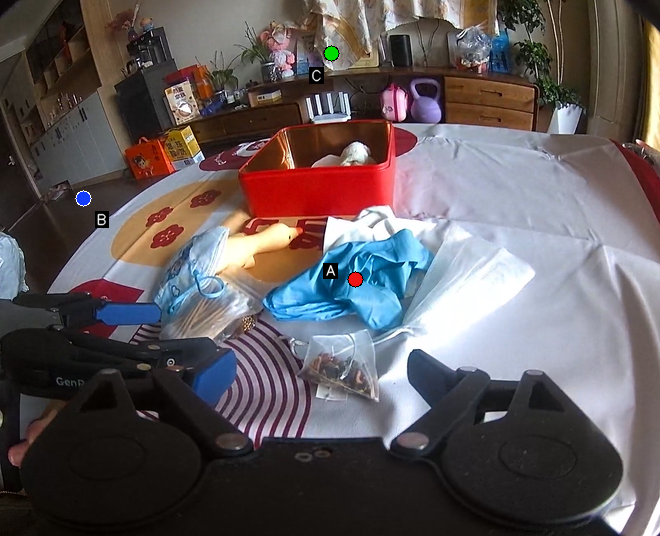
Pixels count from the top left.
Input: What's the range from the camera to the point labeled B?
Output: 248.8 centimetres
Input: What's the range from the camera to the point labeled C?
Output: 149.2 centimetres
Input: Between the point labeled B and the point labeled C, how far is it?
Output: 286.9 centimetres
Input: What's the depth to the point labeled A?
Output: 21.0 centimetres
